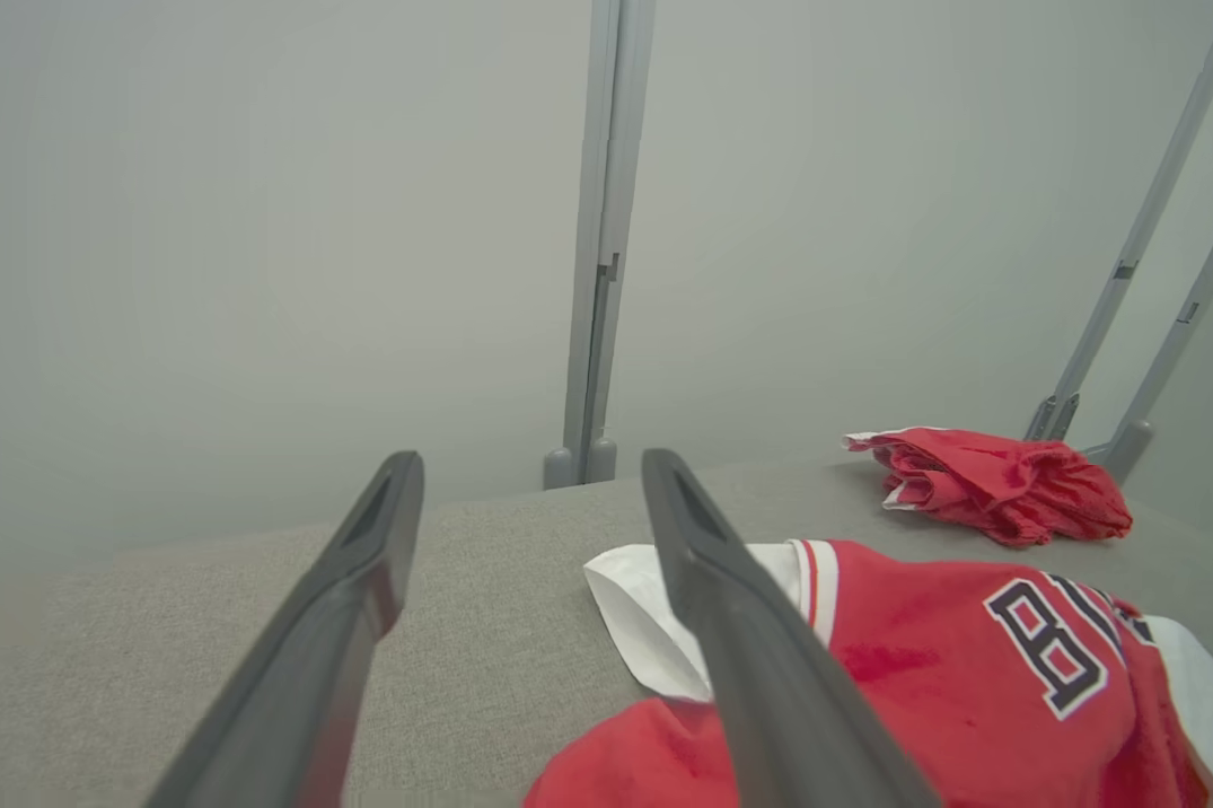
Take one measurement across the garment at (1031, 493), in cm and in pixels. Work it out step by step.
Real span ≈ 17.0 cm
Opposite edges: (888, 476), (1124, 504)
Span in pixels = √((1124 - 888)² + (504 - 476)²) = 238 px
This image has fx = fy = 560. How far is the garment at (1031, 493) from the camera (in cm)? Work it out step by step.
Distance = focal length × real span / span in pixels = 560 × 17.0 / 238 = 40.0 cm
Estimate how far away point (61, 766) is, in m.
0.24
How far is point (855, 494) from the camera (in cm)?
46.7
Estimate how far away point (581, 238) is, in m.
0.65
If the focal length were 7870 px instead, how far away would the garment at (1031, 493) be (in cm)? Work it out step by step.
Distance = focal length × real span / span in pixels = 7870 × 17.0 / 238 = 562.1 cm
